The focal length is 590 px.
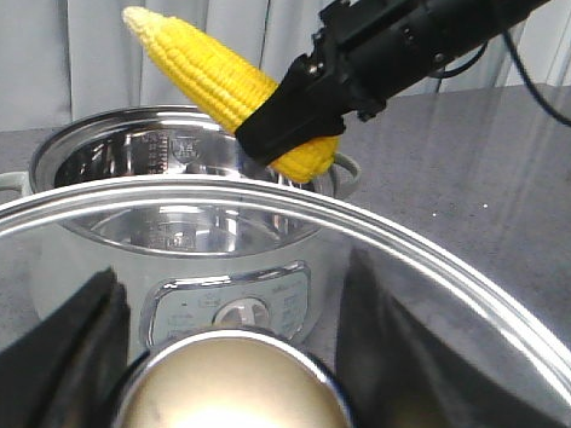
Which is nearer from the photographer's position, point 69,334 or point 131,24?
point 69,334

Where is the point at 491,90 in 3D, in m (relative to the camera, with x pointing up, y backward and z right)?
(0.240, -1.169, 0.396)

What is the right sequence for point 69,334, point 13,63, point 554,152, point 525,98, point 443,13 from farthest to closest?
point 525,98 → point 554,152 → point 13,63 → point 443,13 → point 69,334

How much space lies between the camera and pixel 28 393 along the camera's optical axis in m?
0.073

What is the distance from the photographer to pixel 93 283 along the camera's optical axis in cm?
10.7

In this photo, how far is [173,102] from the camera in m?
0.856

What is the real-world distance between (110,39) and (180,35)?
1.302 feet

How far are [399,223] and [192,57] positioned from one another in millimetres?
373

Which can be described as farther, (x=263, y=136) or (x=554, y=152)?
(x=554, y=152)

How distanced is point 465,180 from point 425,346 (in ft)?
2.467

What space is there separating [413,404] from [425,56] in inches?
11.68

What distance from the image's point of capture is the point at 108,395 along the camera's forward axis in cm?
9.5

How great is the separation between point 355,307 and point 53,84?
0.727 metres

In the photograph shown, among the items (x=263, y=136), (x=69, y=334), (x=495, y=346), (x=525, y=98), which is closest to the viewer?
(x=69, y=334)

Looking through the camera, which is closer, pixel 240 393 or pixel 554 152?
pixel 240 393

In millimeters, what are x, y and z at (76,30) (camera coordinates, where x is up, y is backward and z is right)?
(229, -720, -261)

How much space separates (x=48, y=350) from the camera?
0.274ft

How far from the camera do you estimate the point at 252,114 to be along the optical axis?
15.57 inches

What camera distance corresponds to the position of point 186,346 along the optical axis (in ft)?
0.325

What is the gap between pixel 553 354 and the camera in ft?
0.585

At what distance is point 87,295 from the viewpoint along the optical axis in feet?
0.335

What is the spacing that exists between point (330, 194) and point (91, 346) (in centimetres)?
37.1

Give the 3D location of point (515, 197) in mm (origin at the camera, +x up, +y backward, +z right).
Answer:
(22, -787, 295)
